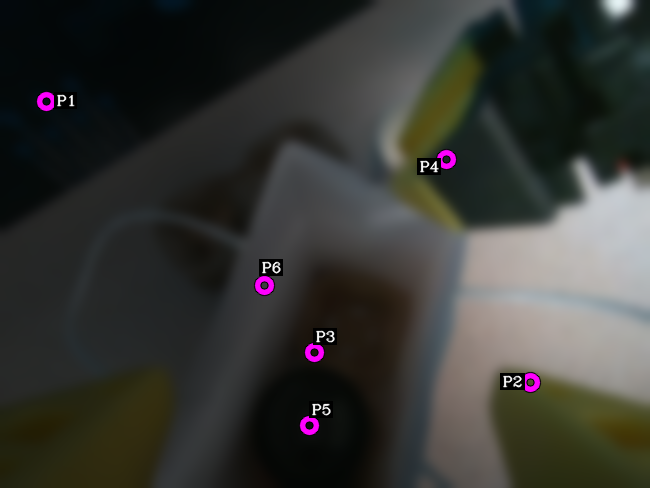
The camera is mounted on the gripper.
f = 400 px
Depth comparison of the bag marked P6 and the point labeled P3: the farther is the point labeled P3.
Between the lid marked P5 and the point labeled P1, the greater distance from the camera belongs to the point labeled P1.
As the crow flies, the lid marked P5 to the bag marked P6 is 115 millimetres.
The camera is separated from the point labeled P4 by 148 millimetres.
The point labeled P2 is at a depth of 80 millimetres.
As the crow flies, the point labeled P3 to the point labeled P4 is 294 millimetres.
